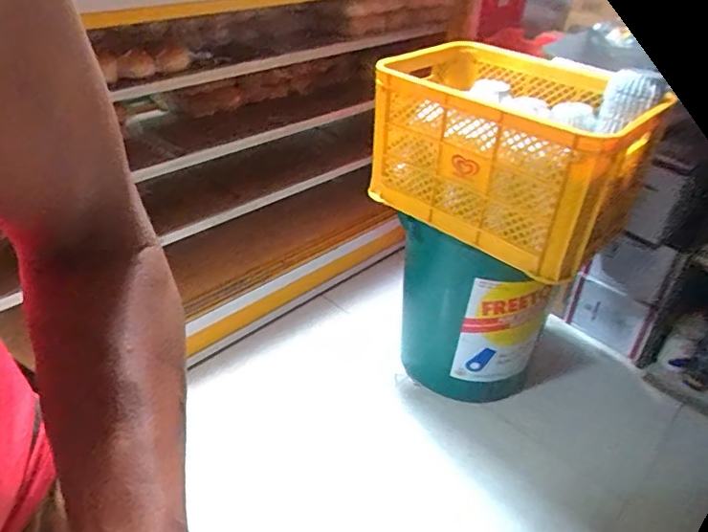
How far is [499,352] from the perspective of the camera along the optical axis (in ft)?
4.193

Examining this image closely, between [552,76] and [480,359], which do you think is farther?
[480,359]

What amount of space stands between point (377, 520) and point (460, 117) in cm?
89.9

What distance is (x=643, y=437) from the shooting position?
1.390 m

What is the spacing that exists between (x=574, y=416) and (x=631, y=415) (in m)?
0.157

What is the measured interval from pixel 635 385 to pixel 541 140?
0.949 metres

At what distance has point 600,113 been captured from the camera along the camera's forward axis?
102.4 cm

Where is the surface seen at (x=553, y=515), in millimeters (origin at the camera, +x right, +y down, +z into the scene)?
(437, 546, 1191)

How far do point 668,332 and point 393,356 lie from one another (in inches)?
29.24

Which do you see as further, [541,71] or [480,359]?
[480,359]

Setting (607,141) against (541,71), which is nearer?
(607,141)

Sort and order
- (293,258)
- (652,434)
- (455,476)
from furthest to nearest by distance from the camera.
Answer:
1. (293,258)
2. (652,434)
3. (455,476)

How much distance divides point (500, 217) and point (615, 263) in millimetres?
618

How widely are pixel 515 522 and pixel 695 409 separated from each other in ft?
2.083

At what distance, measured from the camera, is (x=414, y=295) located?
66.34 inches

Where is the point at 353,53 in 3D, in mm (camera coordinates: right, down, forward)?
(-1, -574, 1467)

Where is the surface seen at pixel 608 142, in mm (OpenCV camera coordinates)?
(386, -187, 822)

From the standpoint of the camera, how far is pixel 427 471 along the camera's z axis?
129.1 cm

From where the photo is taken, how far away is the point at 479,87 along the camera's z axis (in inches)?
51.02

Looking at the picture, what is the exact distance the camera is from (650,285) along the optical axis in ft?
4.763

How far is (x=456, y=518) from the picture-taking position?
1.190 m

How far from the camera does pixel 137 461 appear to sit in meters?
0.257

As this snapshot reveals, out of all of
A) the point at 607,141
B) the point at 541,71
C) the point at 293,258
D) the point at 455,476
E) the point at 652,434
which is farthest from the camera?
the point at 293,258
